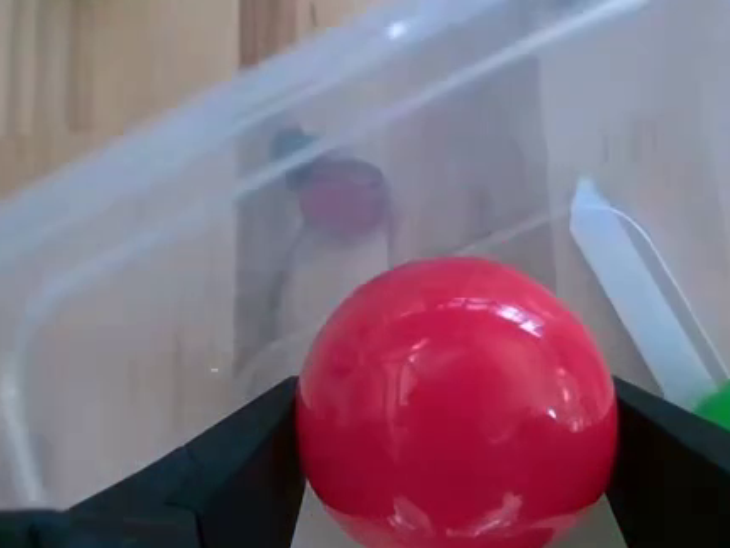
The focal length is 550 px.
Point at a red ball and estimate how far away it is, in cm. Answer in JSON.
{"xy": [455, 413], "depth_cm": 7.6}
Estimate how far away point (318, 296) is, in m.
0.152
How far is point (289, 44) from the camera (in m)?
0.165
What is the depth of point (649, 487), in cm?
8.3
